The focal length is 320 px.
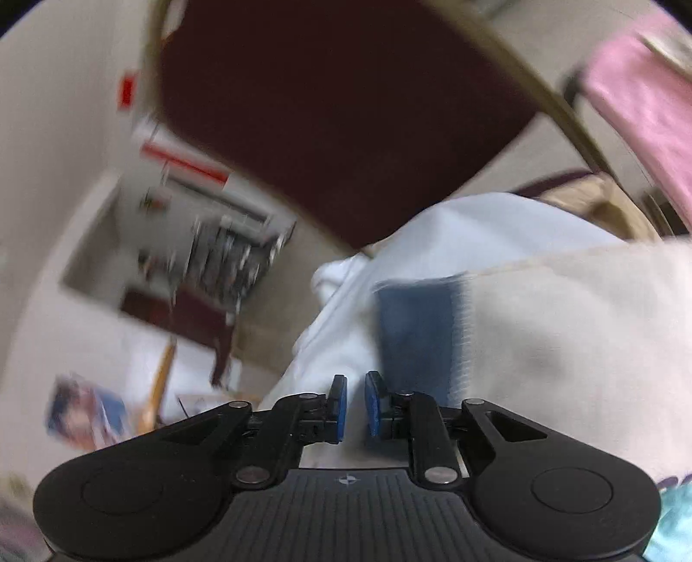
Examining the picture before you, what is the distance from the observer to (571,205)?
0.18 meters

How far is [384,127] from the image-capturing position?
0.31m

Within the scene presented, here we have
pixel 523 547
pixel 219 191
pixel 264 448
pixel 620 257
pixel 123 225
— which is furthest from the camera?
pixel 123 225

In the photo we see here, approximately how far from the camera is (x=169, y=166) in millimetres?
3141

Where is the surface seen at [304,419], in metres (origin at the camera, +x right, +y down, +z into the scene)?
(-0.014, 0.037, 0.097)

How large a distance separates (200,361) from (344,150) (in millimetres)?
3124

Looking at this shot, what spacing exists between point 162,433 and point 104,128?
418.6 centimetres

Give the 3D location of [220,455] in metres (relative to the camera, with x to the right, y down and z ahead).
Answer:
(-0.032, 0.037, 0.068)

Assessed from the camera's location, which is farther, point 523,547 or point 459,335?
point 459,335

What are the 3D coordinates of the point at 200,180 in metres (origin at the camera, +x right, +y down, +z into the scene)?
(-1.786, -1.478, 3.348)

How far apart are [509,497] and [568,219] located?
0.15 metres

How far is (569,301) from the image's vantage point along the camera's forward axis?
11.5 cm

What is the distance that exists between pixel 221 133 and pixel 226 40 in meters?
0.15

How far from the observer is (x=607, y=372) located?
93 millimetres

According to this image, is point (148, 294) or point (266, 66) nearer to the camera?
point (266, 66)

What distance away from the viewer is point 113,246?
13.442 feet

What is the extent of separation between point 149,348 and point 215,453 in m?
3.45

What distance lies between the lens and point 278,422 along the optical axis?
0.08m

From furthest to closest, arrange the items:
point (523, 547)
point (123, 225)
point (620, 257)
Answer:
point (123, 225), point (620, 257), point (523, 547)

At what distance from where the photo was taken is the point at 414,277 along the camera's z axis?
0.17 metres

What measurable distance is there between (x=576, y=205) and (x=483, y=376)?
6.21 inches

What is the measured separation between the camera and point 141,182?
3257 millimetres

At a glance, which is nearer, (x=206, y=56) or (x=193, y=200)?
(x=206, y=56)
